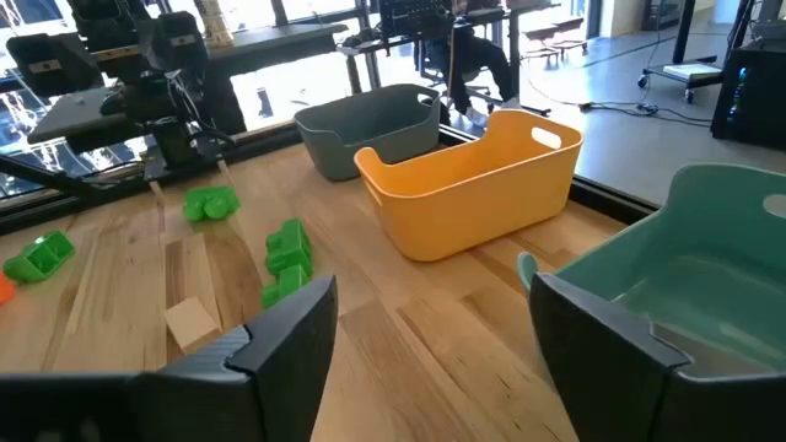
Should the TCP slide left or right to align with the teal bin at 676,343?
Right
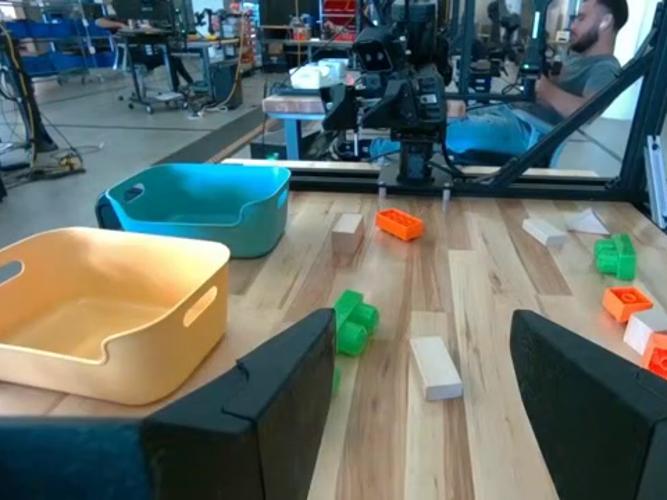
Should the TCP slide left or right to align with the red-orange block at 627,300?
Right
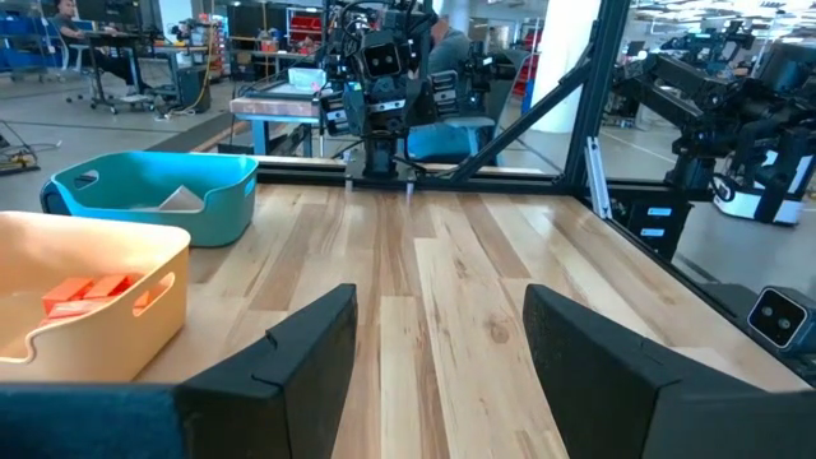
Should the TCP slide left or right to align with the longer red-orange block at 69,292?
Left
